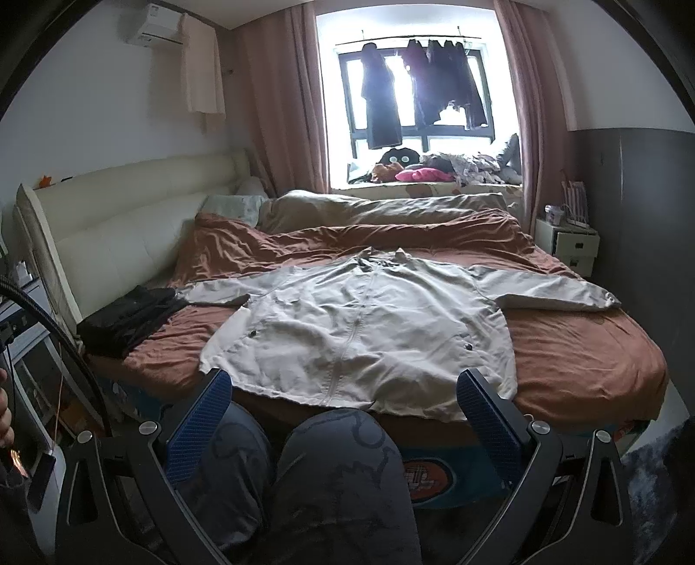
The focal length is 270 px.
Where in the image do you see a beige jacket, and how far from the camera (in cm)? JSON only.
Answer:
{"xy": [360, 330], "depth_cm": 52.4}

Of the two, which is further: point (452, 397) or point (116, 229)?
point (116, 229)

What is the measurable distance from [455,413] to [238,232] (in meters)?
1.260

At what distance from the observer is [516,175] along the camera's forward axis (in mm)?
1790

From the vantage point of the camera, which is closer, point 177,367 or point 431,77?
point 177,367

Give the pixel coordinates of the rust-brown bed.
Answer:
(587, 361)

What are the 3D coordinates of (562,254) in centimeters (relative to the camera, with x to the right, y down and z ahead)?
(138.9, -27.4, 132.9)

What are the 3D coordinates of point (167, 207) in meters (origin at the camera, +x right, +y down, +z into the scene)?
(-0.927, -0.476, 1.180)

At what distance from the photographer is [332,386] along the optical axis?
39.2 centimetres

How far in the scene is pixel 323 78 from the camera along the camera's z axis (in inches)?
59.82

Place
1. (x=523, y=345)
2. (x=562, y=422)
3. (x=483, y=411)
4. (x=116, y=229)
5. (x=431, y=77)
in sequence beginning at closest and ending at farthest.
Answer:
(x=483, y=411) → (x=562, y=422) → (x=523, y=345) → (x=116, y=229) → (x=431, y=77)

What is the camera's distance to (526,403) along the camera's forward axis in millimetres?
307

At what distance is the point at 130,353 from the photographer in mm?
519

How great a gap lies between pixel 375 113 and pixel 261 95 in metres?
0.941

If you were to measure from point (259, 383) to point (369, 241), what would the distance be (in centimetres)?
91.5

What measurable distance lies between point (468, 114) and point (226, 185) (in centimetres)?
200.9

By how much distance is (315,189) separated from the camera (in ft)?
6.132

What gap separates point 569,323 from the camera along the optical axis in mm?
448

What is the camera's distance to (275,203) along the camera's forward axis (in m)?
1.535
